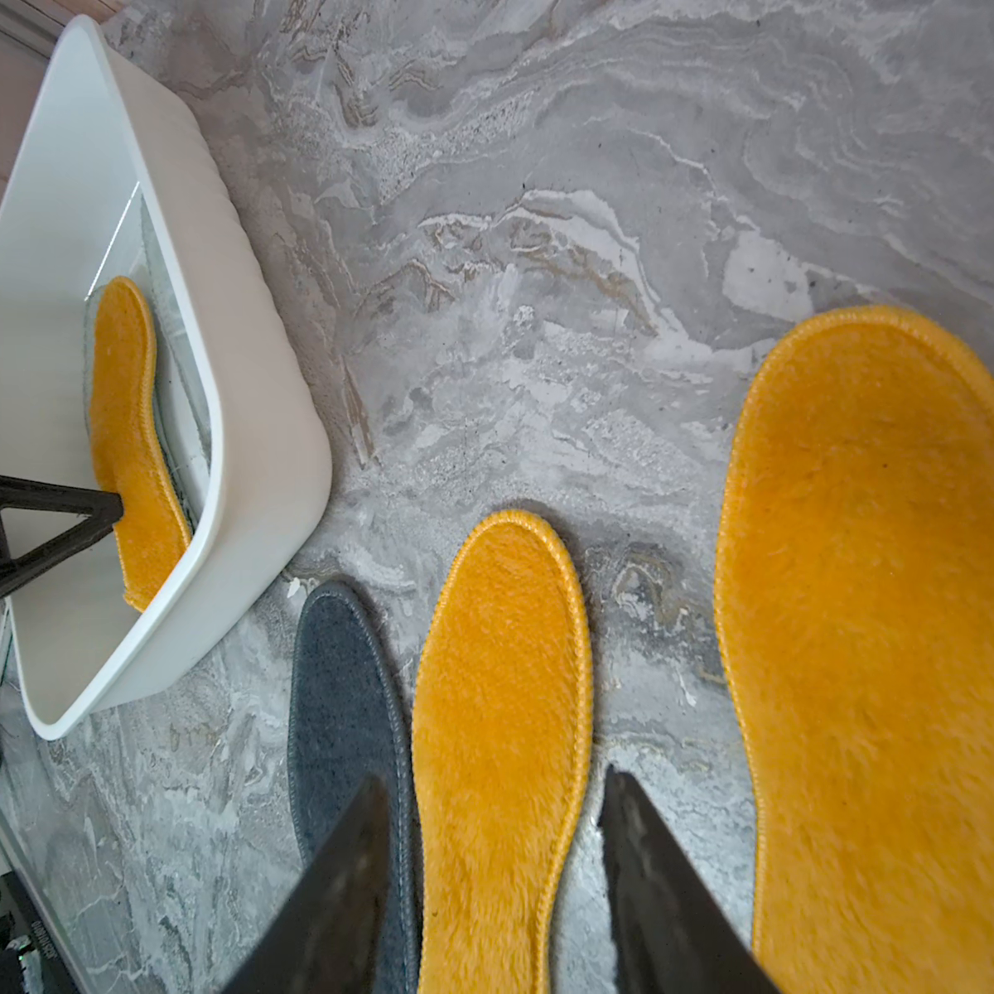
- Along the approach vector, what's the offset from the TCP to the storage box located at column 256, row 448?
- roughly 14.7 cm
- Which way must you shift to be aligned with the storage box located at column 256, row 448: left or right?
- left
